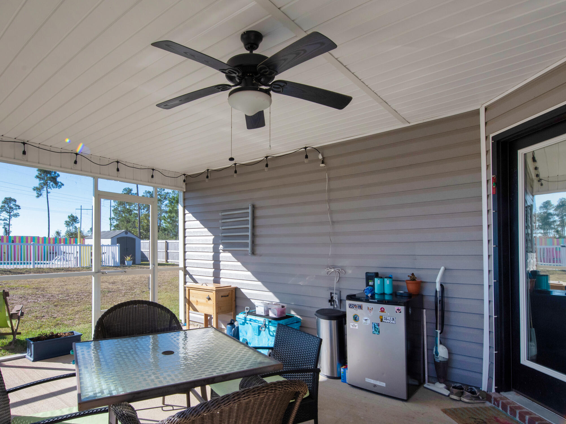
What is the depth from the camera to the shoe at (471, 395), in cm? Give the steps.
Opposite edges: (460, 399), (486, 399)
Actual size across the line of sight ~ 22.0 cm
Size in the image = 486 - 460 = 26 px
Focal length ~ 330 px
Distance from the camera = focal length * actual size / size in the image = 330 * 22.0 / 26 = 279.2 cm
